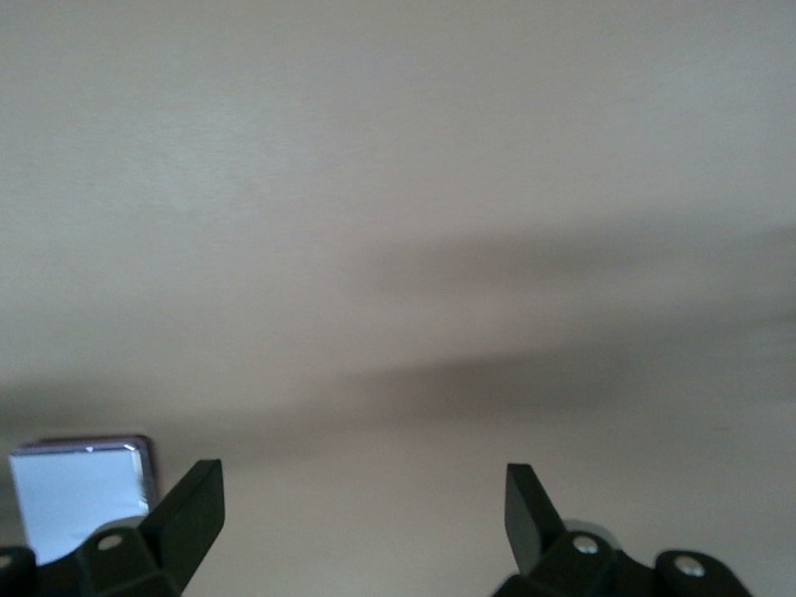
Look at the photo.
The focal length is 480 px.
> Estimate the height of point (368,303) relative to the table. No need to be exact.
Approx. 0 cm.
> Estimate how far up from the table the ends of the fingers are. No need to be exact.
Approx. 12 cm.
